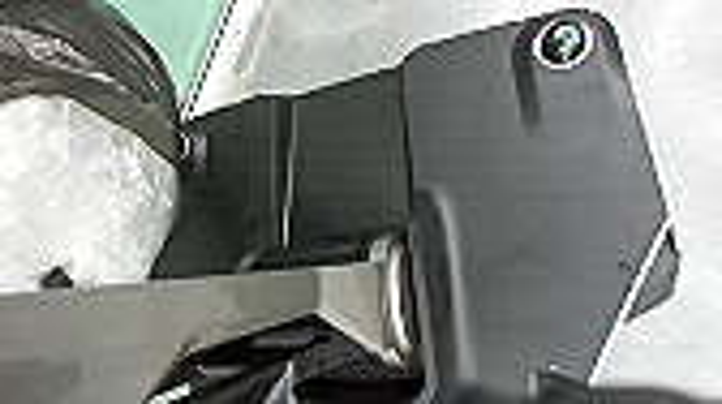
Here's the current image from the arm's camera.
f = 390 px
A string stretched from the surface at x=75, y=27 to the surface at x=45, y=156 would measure 10.5 cm.
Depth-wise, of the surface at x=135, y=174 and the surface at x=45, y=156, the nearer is the surface at x=45, y=156.
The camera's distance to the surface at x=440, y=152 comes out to 44.5 cm.
